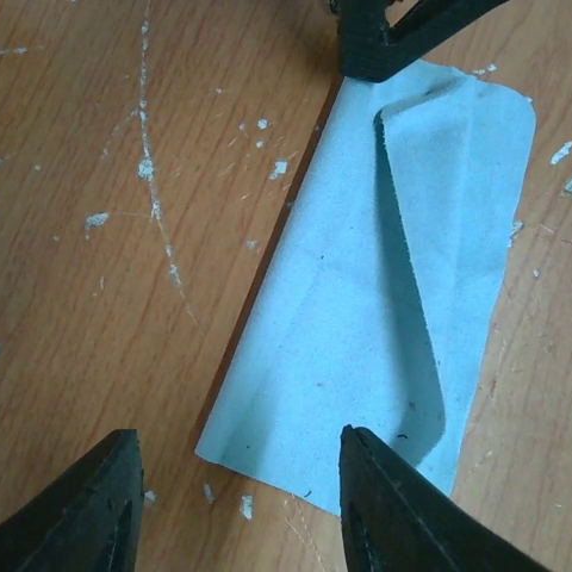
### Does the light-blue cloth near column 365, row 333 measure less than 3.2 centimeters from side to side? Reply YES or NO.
NO

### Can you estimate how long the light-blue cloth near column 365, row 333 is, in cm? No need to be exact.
14

